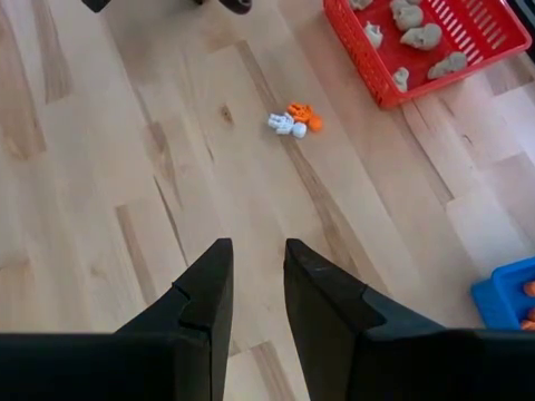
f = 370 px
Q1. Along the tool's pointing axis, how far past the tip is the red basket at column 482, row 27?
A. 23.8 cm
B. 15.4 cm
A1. A.

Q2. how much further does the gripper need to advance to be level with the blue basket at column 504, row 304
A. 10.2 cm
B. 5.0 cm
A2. A.

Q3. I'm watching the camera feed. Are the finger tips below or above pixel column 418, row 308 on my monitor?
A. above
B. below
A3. A.

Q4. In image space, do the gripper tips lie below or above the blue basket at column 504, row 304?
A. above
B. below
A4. A.

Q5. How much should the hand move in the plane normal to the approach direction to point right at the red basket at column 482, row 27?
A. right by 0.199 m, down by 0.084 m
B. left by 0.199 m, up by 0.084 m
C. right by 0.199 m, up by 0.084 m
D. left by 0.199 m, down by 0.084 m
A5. C.

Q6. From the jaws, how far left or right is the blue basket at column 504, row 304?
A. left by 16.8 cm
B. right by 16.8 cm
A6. B.

